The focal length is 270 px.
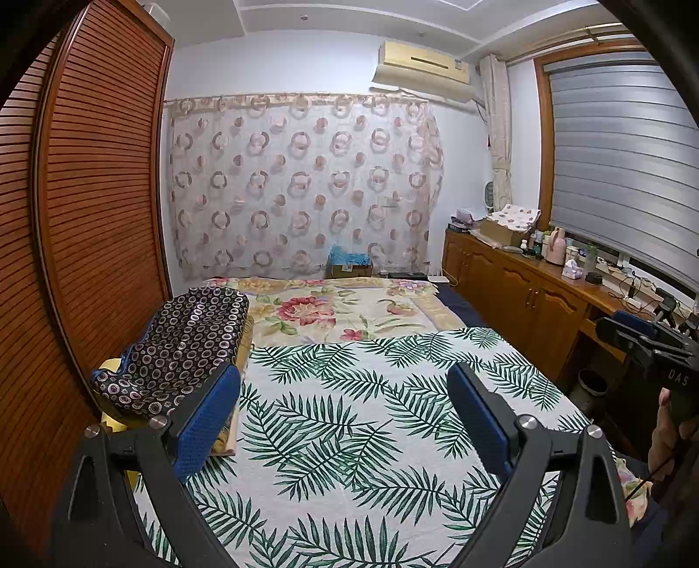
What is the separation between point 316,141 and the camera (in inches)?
67.78

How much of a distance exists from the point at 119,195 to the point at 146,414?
33.59 inches

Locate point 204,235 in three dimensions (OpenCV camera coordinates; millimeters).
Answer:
(-1064, -454, 1861)

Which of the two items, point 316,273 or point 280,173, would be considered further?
point 316,273

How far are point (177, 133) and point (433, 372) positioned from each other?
89.09 inches

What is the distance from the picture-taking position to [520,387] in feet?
1.16

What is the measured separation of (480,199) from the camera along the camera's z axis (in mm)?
2036

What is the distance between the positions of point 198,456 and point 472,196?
2441mm

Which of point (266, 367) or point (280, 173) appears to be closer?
point (266, 367)

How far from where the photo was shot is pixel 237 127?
159.0 centimetres

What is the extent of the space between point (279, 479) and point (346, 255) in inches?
72.45

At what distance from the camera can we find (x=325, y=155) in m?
1.77

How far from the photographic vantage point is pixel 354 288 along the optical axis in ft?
4.42

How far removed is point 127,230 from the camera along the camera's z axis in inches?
28.72

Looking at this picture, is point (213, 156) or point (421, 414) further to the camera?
point (213, 156)

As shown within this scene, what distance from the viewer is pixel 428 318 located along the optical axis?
1.09 m

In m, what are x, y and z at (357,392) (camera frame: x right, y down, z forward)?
(0.021, 0.139, 0.363)

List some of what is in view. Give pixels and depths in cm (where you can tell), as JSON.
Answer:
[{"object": "louvered wooden wardrobe", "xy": [88, 197]}, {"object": "floral blanket", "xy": [341, 310], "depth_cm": 111.2}, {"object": "patterned curtain", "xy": [302, 188], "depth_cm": 184.3}, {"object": "palm-leaf sheet", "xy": [350, 415], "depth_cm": 32.4}]
